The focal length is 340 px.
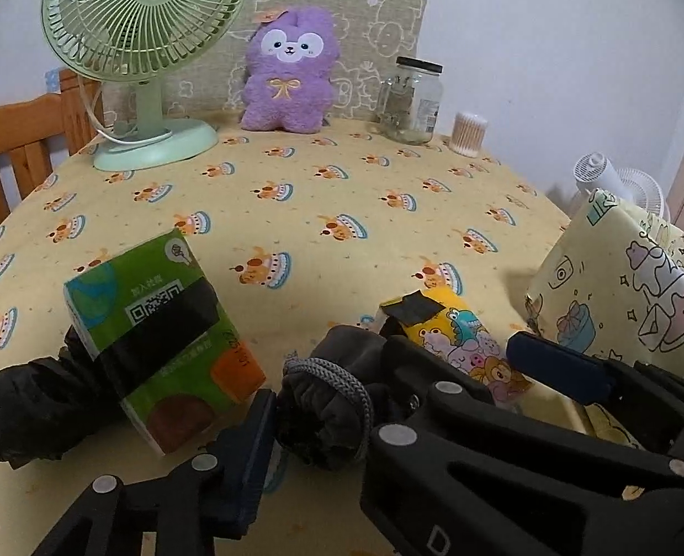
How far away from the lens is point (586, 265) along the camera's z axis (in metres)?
0.15

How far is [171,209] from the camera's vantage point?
255 millimetres

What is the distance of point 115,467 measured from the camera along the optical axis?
0.10m

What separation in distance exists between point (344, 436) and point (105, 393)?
91mm

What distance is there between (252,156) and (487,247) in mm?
270

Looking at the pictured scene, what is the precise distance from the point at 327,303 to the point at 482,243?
6.48 inches

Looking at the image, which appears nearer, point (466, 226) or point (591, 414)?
point (591, 414)

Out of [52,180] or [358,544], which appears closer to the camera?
[358,544]

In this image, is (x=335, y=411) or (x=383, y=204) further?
(x=383, y=204)

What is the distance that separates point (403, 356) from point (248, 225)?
17.5cm

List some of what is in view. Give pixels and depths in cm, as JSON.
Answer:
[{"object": "counter", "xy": [324, 212], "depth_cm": 27.5}, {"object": "grey drawstring pouch", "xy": [324, 411], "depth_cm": 10.2}]

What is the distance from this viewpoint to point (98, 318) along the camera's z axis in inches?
3.67

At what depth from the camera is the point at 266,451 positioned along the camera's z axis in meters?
0.09

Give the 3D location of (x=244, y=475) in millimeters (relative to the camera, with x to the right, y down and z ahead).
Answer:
(-23, 46, 68)

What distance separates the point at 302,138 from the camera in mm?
444

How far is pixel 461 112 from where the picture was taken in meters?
0.50

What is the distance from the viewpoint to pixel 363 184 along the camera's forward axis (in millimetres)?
336

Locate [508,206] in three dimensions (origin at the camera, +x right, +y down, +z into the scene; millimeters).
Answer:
(198, -89, 366)
